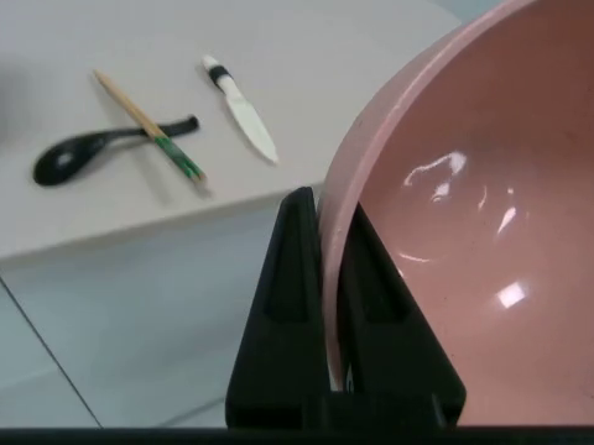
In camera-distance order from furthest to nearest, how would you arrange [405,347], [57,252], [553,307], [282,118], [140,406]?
[140,406], [282,118], [57,252], [553,307], [405,347]

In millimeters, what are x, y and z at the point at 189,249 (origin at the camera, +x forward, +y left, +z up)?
(420, 112, -28)

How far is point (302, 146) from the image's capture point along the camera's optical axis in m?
0.461

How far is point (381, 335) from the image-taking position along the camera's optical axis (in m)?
0.075

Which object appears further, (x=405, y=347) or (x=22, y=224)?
(x=22, y=224)

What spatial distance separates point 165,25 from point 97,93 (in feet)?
0.676

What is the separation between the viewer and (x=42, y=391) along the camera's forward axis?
0.497 metres

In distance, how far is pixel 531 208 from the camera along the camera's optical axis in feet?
0.516

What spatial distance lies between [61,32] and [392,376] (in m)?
0.630

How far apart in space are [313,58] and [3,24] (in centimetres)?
41.6

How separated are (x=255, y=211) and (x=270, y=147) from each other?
0.080 m

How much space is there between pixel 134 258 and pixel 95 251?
56 millimetres

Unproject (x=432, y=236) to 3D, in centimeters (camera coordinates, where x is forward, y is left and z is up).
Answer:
(15.4, -5.1, -0.5)

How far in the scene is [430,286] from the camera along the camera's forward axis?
0.155m

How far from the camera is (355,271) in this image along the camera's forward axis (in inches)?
3.53

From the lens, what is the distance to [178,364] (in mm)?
633

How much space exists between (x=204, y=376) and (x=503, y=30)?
0.741 m

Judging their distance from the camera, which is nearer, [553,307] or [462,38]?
[462,38]

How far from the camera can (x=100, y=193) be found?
1.178 ft

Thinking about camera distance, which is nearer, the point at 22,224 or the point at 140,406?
the point at 22,224

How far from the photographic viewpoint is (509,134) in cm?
14.6

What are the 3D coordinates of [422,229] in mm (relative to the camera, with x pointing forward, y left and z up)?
(152, -47, -3)

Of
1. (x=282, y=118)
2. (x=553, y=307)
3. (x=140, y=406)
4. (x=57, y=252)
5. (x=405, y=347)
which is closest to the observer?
(x=405, y=347)
